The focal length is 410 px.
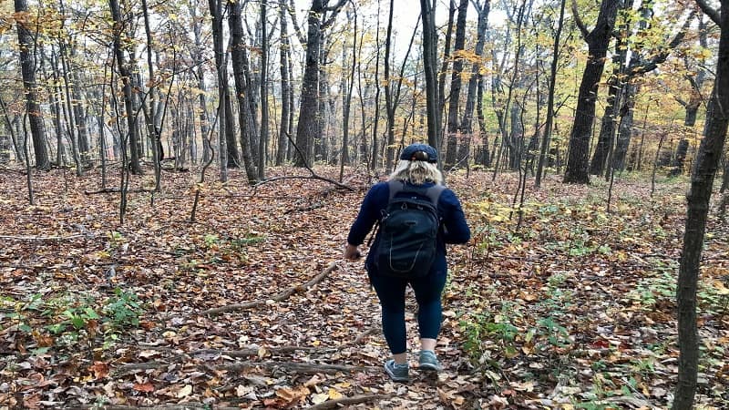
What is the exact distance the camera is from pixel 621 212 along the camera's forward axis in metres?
8.95

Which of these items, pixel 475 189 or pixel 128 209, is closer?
pixel 128 209

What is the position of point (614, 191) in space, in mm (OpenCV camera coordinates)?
(7603, -402, 12562)

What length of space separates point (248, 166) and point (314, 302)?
320 inches

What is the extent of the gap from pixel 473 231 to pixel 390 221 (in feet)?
16.4

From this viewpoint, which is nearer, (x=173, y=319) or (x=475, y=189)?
(x=173, y=319)

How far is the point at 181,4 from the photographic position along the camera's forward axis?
1406 centimetres

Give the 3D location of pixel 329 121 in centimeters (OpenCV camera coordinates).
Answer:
(-276, -656, 3250)

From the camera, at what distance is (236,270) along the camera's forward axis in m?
6.29

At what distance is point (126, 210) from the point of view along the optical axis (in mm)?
9016

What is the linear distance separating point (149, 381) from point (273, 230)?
5331 mm

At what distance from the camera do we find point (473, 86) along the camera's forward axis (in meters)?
21.2

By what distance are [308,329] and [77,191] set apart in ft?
32.5

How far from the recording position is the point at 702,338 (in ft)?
11.7

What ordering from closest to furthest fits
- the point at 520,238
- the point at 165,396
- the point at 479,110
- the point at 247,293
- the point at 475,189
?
1. the point at 165,396
2. the point at 247,293
3. the point at 520,238
4. the point at 475,189
5. the point at 479,110

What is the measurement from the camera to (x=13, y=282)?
16.1 feet

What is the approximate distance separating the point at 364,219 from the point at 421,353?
46.4 inches

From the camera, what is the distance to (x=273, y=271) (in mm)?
6379

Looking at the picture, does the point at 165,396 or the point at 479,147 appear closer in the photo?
the point at 165,396

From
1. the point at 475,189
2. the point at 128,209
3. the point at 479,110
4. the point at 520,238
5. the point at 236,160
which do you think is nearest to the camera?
the point at 520,238

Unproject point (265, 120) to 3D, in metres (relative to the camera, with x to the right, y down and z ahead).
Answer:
(-2.91, -2.48, 12.18)

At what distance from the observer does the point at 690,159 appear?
26172mm

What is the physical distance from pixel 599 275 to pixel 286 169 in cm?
1369
